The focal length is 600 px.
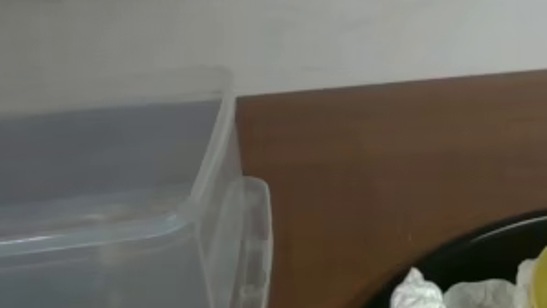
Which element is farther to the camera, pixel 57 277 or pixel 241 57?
pixel 241 57

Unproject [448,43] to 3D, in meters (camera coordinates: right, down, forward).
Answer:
(0.179, -0.113, 0.589)

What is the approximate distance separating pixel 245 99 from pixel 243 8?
0.305 feet

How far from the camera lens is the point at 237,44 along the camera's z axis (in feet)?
2.03

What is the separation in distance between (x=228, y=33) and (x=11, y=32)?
0.689 ft

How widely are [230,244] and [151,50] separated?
0.32m

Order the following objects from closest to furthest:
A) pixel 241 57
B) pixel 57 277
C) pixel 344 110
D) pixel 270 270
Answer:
pixel 57 277 → pixel 270 270 → pixel 344 110 → pixel 241 57

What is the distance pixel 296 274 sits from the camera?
1.249 ft

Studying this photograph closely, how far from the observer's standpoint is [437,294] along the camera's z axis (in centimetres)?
27.2

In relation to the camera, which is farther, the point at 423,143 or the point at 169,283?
the point at 423,143

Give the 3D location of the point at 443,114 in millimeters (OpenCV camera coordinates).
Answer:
(158, -37, 536)

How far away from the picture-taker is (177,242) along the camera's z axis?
0.28m

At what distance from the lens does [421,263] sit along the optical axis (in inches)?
13.25

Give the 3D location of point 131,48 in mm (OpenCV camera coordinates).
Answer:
(-137, -105, 632)

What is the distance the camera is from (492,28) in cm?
57.6

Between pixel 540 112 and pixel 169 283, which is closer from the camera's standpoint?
pixel 169 283

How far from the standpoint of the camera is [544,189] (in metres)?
0.41

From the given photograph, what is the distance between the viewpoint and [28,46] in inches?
25.34

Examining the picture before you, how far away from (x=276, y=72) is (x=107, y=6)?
17.2 cm

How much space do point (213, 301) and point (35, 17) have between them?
422mm

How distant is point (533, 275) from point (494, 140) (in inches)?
9.33

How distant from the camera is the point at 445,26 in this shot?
22.88 inches

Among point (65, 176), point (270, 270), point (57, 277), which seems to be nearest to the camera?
point (57, 277)
